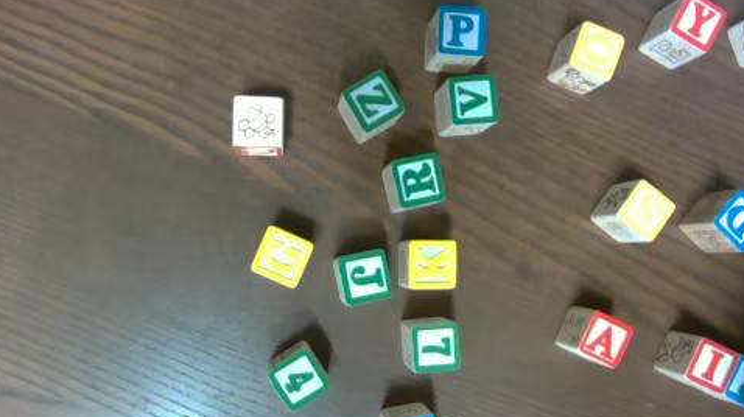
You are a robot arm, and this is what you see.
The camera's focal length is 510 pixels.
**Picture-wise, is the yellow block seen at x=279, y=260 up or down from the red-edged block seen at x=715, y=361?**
Up.

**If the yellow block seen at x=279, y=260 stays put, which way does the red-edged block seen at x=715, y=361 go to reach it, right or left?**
Left.

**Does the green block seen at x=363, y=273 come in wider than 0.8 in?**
Yes.

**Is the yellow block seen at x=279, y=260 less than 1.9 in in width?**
Yes.

